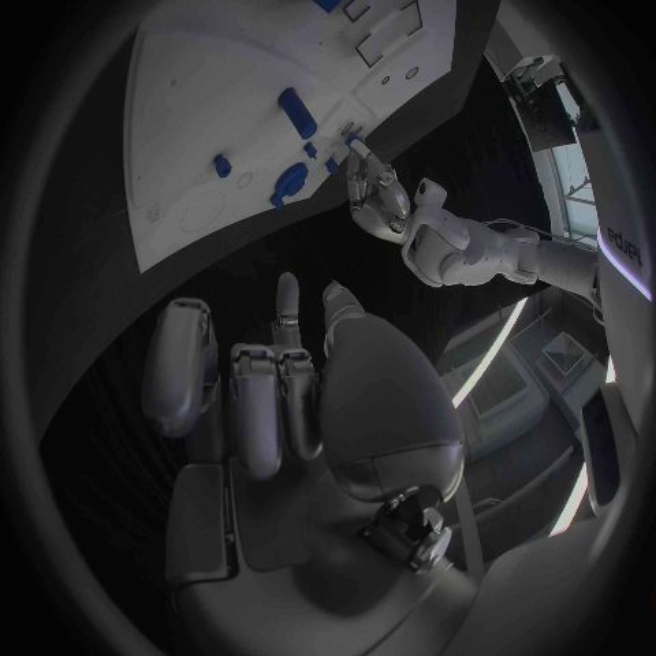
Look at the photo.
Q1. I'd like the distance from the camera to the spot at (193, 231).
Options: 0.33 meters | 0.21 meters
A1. 0.21 meters

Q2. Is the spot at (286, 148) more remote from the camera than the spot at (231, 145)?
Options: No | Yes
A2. Yes

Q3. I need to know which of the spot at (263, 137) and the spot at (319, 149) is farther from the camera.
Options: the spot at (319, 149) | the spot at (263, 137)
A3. the spot at (319, 149)

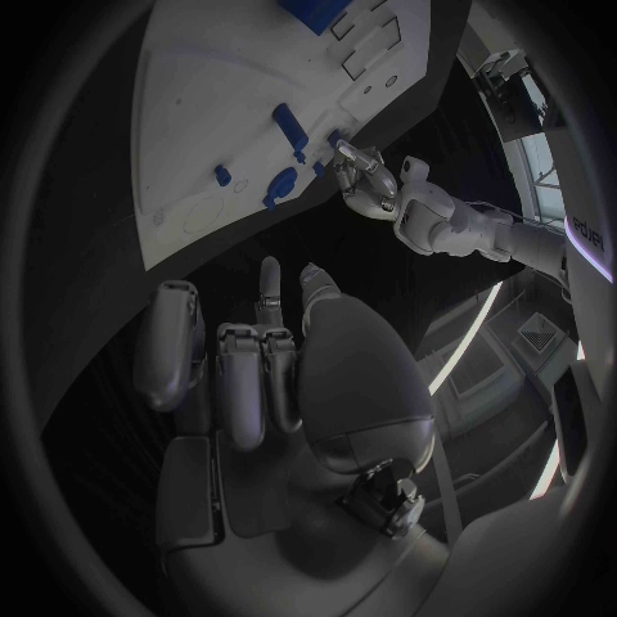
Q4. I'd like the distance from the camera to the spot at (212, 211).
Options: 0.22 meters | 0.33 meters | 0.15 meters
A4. 0.22 meters

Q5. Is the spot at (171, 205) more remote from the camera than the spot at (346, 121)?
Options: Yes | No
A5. No

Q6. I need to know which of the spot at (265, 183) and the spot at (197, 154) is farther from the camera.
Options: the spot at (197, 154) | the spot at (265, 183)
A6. the spot at (265, 183)

